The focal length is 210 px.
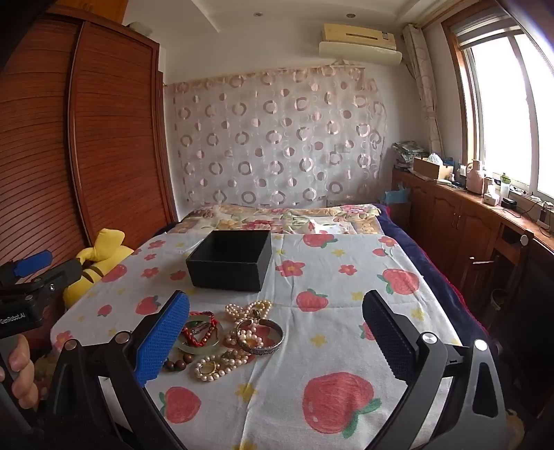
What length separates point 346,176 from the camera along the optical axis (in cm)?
209.6

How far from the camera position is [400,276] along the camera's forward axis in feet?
1.122

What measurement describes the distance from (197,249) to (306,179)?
6.389ft

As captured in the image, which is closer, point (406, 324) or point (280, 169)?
point (406, 324)

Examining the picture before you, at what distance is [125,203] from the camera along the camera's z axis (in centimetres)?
95.7

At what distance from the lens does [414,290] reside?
0.302 metres

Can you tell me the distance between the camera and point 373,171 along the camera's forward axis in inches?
80.03

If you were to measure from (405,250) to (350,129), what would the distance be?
1502mm

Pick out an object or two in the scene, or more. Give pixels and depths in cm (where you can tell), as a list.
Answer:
- strawberry-print bedsheet (329, 332): 25.5 cm
- wooden cabinet (467, 214)
- silver cuff bracelet (260, 338)
- yellow plush toy (96, 259): 59.0 cm
- open black box (231, 260)

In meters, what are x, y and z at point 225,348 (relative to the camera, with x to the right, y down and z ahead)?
(-0.065, 0.148, 0.240)

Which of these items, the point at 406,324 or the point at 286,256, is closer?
the point at 406,324

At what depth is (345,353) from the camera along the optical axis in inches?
8.66

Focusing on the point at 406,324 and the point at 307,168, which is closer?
the point at 406,324

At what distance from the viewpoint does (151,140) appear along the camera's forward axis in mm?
1134

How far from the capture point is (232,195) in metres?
2.293

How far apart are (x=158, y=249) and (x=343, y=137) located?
6.635 feet

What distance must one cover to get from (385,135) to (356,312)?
7.274 feet

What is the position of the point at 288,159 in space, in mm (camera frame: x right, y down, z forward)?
(126, -760, 2101)
